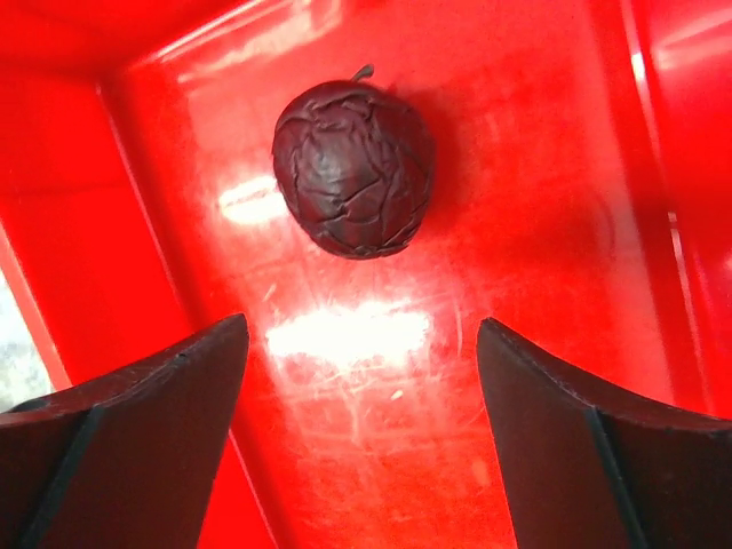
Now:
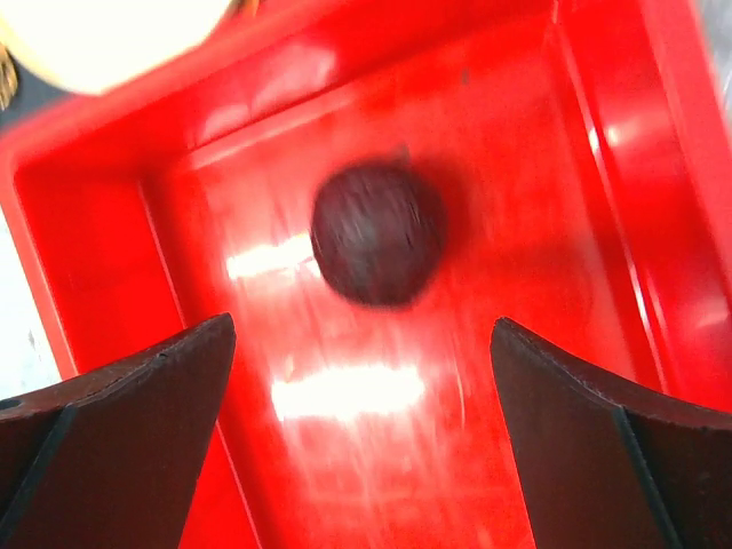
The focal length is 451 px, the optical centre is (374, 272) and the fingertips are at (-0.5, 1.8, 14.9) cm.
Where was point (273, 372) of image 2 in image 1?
[257, 303]
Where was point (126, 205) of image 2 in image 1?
[83, 106]
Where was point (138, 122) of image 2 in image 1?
out of view
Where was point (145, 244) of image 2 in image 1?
[109, 154]
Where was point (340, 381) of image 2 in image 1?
[328, 314]
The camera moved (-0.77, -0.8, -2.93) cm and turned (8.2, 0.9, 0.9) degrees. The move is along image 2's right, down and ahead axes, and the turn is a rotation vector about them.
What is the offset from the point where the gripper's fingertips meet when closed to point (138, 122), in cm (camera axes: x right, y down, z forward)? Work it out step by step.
Same point in image 1: out of view, so can't triangulate
Estimated depth: about 20.1 cm
Right of the camera = (x - centre x) * depth / focal length = (138 - 374) * 20.1 / 451 = -10.5 cm
Down from the camera = (y - centre y) * depth / focal length = (122 - 272) * 20.1 / 451 = -6.7 cm
From the fingertips = (right, down, depth) - fingertips = (-10.5, -6.7, 20.1) - (-0.5, 1.8, 14.9) = (-10.0, -8.5, 5.2) cm
Is that point where the fingertips would close? no
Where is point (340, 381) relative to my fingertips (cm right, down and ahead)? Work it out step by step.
Same point in image 1: (328, 314)
Lens distortion: small
With the camera's turn undone = (328, 314) rotated by (-8.2, -0.9, -0.9) degrees = (321, 381)
Disparity in x = 321 - 340 = -19 px
Pixels from centre = 321 - 374 = -53 px
Depth = (focal length * move right - pixels from centre * move ahead) / disparity = (451 * (-0.77) - (-53) * (-2.93)) / (-19) = (-347.27 - 155.29) / (-19) = -502.56 / (-19) = 26.5 cm
Right of the camera = (x - centre x) * depth / focal length = (340 - 374) * 26.5 / 451 = -2.0 cm
Down from the camera = (y - centre y) * depth / focal length = (381 - 272) * 26.5 / 451 = 6.4 cm
From the fingertips = (right, down, depth) - fingertips = (-2.0, 6.4, 26.5) - (-0.5, 1.8, 14.9) = (-1.5, 4.6, 11.6) cm
Is that point where the fingertips would close? no
